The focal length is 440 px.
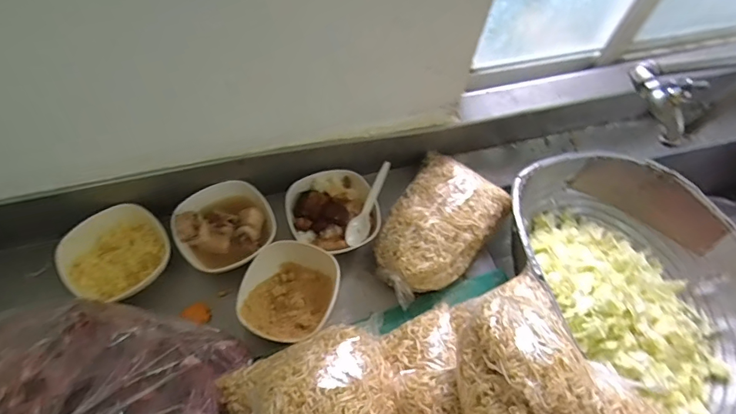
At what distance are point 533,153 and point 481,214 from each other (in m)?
0.230

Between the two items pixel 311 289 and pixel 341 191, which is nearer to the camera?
pixel 311 289

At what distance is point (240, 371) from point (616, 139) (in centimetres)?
80.9

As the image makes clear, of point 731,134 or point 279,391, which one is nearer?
point 279,391

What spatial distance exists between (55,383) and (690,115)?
113.2 centimetres

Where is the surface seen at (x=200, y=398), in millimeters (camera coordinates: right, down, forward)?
(-195, 222, 516)

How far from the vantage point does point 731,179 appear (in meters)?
1.296

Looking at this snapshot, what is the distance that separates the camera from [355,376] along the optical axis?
0.460 meters

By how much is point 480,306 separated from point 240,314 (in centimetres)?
32.0

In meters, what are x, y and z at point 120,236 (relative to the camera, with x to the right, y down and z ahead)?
(-0.365, 0.043, 0.657)

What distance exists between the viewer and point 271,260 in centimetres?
64.1

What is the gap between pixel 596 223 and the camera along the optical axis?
85.1cm

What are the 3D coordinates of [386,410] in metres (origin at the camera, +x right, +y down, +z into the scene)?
(0.019, 0.211, 0.461)

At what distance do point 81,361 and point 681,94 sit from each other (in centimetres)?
77.1

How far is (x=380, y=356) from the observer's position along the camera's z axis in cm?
49.7

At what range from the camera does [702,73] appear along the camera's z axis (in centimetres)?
73.1

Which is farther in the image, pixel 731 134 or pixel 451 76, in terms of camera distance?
pixel 731 134

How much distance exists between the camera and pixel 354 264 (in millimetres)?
685

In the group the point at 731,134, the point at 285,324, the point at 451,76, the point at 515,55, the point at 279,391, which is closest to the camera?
the point at 279,391

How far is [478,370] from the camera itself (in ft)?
1.392

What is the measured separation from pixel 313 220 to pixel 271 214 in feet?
0.203

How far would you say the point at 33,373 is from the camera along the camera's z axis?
0.457 metres

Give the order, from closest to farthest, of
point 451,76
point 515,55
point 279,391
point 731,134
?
point 279,391, point 451,76, point 515,55, point 731,134
